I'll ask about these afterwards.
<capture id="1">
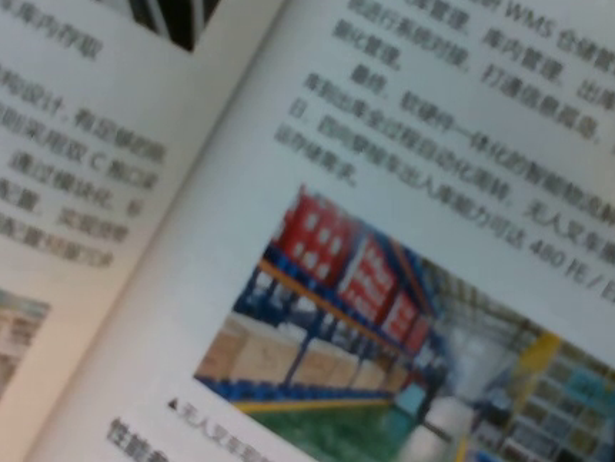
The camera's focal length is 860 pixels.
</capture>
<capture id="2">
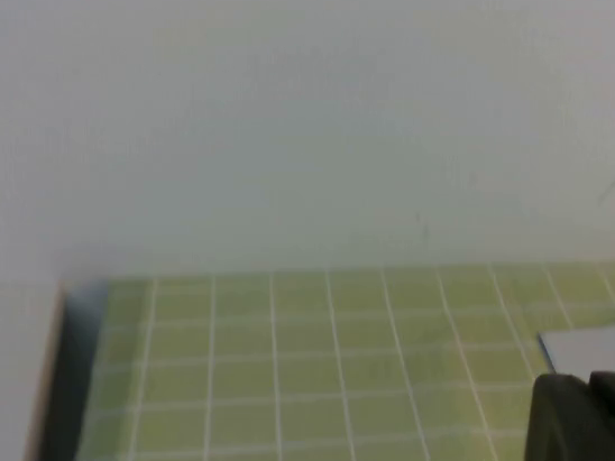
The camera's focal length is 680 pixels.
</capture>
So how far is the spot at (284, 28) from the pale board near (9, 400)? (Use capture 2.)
About 33.3 centimeters.
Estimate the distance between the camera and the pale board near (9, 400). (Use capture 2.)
About 50.3 centimeters.
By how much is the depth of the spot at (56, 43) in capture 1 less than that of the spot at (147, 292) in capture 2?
46.6 centimeters.
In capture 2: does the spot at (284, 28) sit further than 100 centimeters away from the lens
No.
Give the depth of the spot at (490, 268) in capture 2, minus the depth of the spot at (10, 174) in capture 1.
49.6 centimeters.
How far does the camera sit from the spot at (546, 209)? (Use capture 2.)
About 58.6 centimeters.
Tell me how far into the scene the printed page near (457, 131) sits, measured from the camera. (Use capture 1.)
About 13.0 centimeters.
